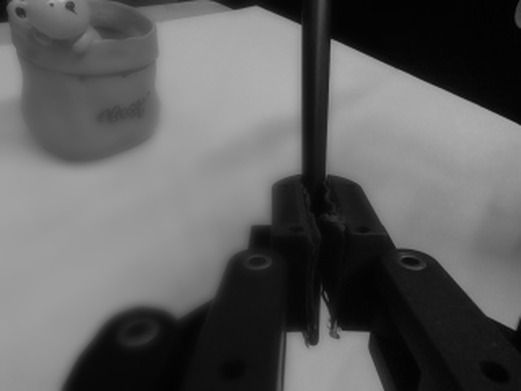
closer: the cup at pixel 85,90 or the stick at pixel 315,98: stick
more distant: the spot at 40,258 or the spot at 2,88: spot at 2,88
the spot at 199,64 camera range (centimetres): 38
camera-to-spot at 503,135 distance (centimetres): 40
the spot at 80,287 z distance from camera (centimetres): 17
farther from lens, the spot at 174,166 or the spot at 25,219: spot at 174,166
